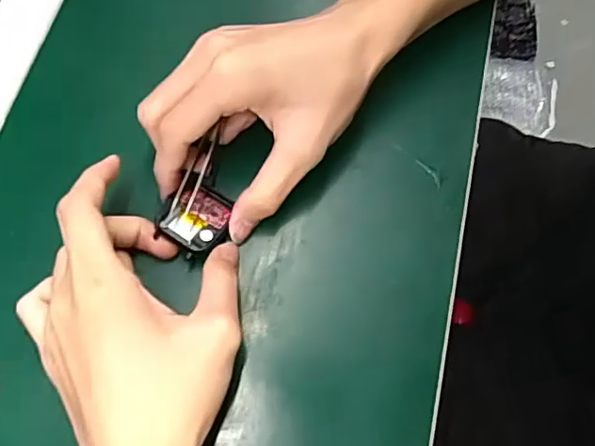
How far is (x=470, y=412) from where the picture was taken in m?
0.493

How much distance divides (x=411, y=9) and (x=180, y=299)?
0.721 ft

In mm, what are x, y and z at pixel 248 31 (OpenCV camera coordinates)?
(-27, -107, 310)

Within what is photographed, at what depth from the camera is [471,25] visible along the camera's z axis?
1.260 feet

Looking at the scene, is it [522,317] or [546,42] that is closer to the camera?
[522,317]

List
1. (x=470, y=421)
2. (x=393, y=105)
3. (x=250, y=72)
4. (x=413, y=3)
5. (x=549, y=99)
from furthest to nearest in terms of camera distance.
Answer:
(x=549, y=99)
(x=470, y=421)
(x=393, y=105)
(x=413, y=3)
(x=250, y=72)

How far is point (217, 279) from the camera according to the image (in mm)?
294

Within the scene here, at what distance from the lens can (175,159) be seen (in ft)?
1.016

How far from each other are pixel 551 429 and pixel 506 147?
0.266 meters

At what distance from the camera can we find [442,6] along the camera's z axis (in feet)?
1.129

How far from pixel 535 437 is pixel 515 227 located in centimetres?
18.4

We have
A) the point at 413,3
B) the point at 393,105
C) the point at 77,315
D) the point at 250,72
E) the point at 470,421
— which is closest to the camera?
the point at 77,315

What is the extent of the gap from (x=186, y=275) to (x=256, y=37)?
0.144m

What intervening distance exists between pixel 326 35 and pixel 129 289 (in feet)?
0.577

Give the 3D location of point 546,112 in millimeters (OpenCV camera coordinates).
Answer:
(506, -225, 1134)

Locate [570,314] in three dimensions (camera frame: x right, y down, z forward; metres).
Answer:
(0.240, 0.081, 0.492)

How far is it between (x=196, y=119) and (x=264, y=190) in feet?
0.178

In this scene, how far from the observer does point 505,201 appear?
0.530 meters

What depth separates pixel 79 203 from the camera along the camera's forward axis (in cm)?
27.5

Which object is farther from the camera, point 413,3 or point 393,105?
point 393,105

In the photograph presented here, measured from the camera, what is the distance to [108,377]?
25.0 cm

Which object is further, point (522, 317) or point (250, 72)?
point (522, 317)

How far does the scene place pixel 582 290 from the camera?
0.491 m
